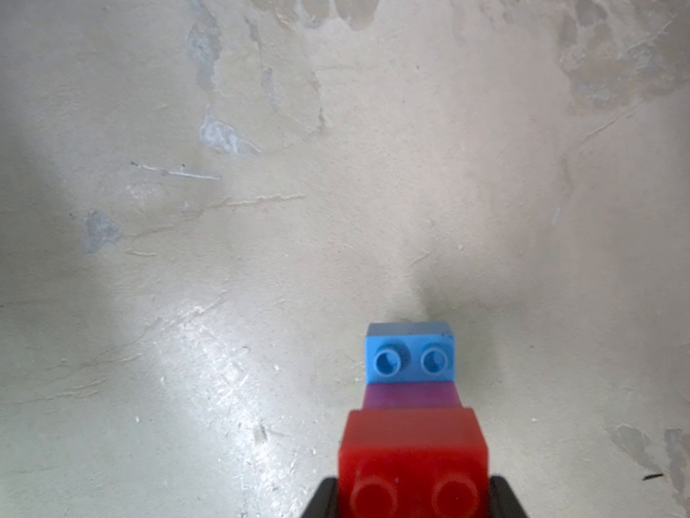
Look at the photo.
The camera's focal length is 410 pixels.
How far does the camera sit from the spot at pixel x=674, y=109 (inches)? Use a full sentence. Measured from the camera, the spot at pixel x=674, y=109 is 7.1 in away.
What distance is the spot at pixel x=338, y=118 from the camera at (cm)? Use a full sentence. The range from the camera to the spot at pixel x=338, y=118 is 20.0 cm.
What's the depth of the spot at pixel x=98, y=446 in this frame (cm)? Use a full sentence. The spot at pixel x=98, y=446 has a depth from the camera of 22.6 cm.
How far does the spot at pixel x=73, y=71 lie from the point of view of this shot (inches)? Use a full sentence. From where the picture was taken, the spot at pixel x=73, y=71 is about 8.4 in away.
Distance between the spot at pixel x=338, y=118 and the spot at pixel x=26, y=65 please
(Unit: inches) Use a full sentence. Measured in 3D, the distance from the spot at pixel x=338, y=118 to the spot at pixel x=26, y=65 is 5.5 in.
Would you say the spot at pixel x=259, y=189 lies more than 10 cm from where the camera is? Yep.
